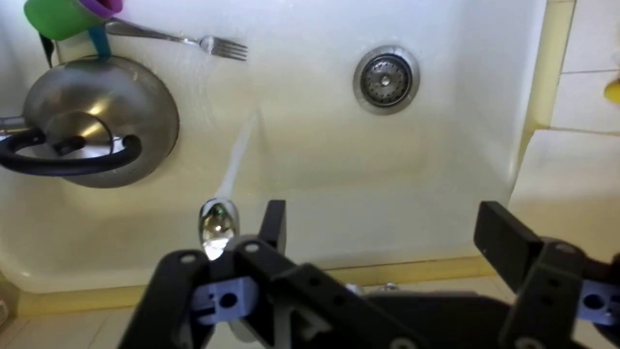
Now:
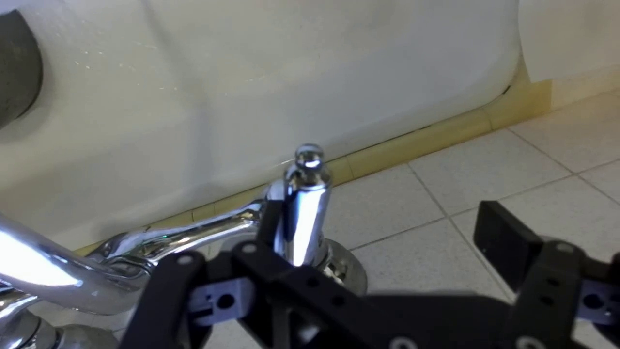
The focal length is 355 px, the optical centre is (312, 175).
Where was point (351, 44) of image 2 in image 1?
[390, 182]
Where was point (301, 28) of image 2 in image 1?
[358, 163]
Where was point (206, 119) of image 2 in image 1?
hidden
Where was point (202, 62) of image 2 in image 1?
[283, 167]
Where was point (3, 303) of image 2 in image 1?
hidden
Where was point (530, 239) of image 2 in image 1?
on the gripper
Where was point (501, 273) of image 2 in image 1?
on the gripper
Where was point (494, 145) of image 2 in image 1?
[478, 287]
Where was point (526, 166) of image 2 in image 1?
hidden
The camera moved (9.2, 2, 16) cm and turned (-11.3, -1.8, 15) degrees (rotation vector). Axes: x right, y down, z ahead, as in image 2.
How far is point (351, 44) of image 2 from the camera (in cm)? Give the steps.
In image 1: (390, 182)
Lens distortion: small
With the camera's turn undone = (390, 182) rotated by (11.3, 1.8, -15) degrees = (393, 89)
Shift in y = 89 - 44 = 45 px
Pixels from centre = 89 - 175 = -86 px
Depth = (focal length × move down - pixels from centre × move ahead) / shift = (355 × 2 - (-86) × 16) / 45 = (710 - (-1376)) / 45 = 2086 / 45 = 46.4 cm
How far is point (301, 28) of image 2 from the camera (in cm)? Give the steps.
In image 1: (358, 163)
Lens distortion: small
With the camera's turn undone = (358, 163) rotated by (11.3, 1.8, -15) degrees = (357, 79)
Shift in x = 357 - 301 = 56 px
Pixels from centre = 357 - 312 = 45 px
Depth = (focal length × move right - pixels from centre × move ahead) / shift = (355 × 9.2 - 45 × 16) / 56 = (3266 - 720) / 56 = 2546 / 56 = 45.5 cm
